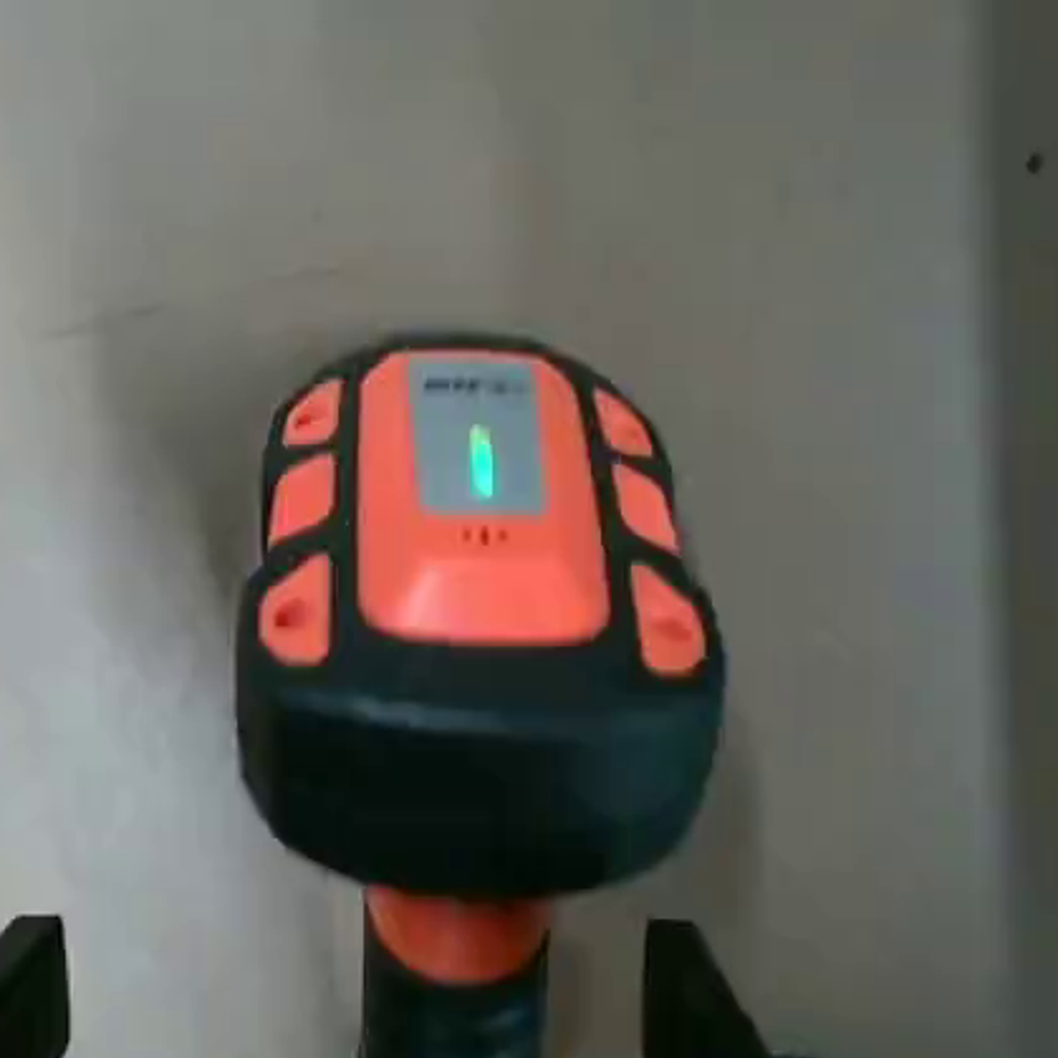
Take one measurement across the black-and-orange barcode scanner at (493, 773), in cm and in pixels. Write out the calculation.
Physical span ~ 6.0 cm
Opposite edges: (243, 773), (705, 773)
Span in the image = 705 - 243 = 462 px
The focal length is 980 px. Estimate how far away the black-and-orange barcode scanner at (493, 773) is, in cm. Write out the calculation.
Depth = focal length * physical span / span in the image = 980 * 6.0 / 462 = 12.7 cm
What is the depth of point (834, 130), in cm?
18.6
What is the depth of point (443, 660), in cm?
12.4
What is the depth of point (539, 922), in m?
0.15
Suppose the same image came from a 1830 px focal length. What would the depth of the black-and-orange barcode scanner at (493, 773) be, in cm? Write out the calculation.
Depth = focal length * physical span / span in the image = 1830 * 6.0 / 462 = 23.8 cm
